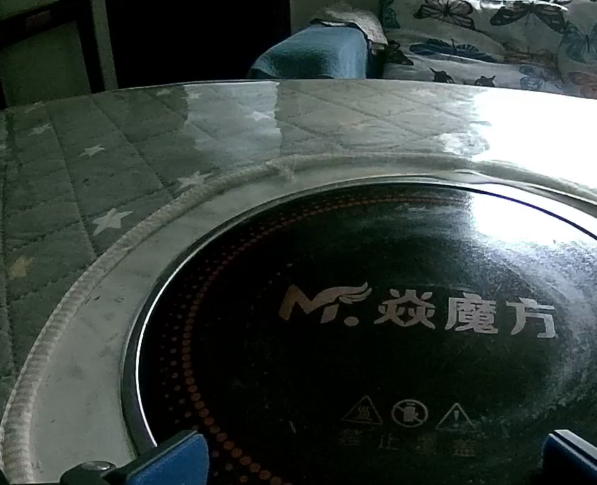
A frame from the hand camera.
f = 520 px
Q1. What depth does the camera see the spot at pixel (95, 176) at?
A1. approximately 35.0cm

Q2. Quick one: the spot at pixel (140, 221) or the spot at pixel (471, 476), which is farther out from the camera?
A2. the spot at pixel (140, 221)

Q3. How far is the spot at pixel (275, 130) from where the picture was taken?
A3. approximately 38.2cm

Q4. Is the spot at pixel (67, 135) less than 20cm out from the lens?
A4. no

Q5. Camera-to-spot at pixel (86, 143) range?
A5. approximately 41.8cm

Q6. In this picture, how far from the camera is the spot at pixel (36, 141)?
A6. approximately 45.2cm

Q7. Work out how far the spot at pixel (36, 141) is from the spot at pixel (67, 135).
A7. approximately 3.8cm

